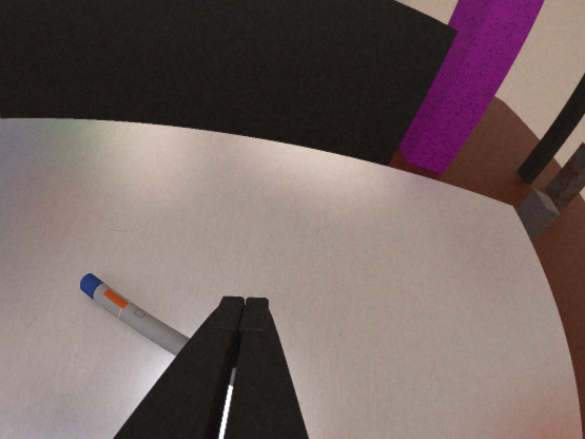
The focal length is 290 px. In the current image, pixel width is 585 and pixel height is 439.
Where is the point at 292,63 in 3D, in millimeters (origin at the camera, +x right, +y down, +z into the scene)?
(3, -295, 490)

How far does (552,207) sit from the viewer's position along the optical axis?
1.112 m

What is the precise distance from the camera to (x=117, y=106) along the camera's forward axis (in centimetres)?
53.3

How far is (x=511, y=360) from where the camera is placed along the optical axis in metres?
0.151

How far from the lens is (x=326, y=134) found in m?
0.617

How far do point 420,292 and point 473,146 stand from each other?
236.0 cm

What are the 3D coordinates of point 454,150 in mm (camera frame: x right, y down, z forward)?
(881, -374, 1353)

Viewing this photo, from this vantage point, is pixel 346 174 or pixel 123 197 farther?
pixel 346 174

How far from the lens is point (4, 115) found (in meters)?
0.481

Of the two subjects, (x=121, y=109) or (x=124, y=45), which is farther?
(x=121, y=109)

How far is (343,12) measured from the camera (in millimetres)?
408

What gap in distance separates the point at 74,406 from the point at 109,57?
24.40 inches

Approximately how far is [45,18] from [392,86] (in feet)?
2.477

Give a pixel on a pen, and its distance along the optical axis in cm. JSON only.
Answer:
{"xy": [135, 317], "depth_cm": 11.1}

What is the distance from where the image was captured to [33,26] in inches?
13.16

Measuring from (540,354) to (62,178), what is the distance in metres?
0.401

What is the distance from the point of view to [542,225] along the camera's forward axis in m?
1.175
